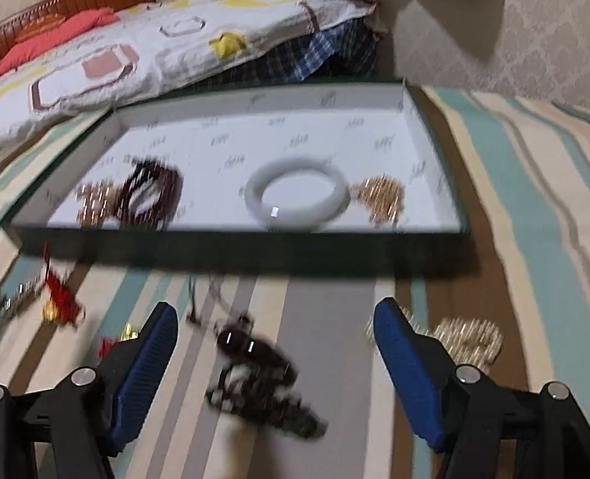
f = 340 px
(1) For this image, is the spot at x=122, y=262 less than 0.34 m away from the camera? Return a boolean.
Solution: True
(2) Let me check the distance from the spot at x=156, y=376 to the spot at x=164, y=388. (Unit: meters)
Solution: 0.069
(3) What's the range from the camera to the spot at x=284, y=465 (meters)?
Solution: 0.118
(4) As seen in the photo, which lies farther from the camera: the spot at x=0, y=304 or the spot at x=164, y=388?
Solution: spot at x=0, y=304
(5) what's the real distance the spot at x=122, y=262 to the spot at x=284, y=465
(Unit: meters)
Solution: 0.159
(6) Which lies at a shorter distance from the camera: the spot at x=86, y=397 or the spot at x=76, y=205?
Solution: spot at x=86, y=397
